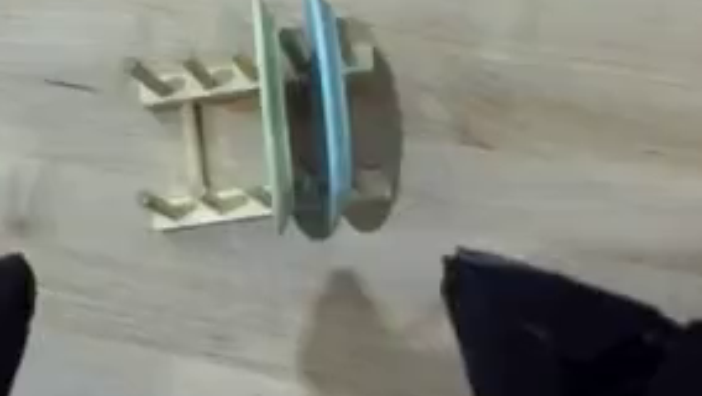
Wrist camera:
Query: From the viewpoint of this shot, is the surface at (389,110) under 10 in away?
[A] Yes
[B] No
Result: [B]
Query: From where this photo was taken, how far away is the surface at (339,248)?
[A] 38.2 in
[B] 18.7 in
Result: [B]
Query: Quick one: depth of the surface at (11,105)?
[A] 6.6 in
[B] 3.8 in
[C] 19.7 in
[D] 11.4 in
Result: [C]
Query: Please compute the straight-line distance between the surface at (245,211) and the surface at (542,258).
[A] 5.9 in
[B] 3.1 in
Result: [A]
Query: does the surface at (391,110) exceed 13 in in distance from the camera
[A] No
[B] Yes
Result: [B]
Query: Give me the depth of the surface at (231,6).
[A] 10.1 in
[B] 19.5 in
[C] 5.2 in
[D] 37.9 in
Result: [B]
